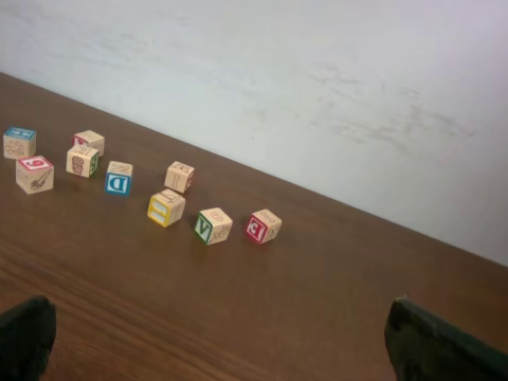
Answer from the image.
Prompt: Which direction, left or right in the image, do you nudge the cube @ 35,168 to move it nearer the light-wood block @ 262,227?
Response: right

Prompt: Working up from the photo's lower edge, would the cube @ 35,168 be met later than the light-wood block @ 262,227?
Response: yes

Prompt: From the camera's perspective, should a hand pushing the light-wood block @ 262,227 sideways away from the gripper start on its right or left side?
Response: left

Prompt: If the gripper moves left in the camera's view, relative to the cube @ 35,168 is it heading toward it or away from it?
Response: toward it

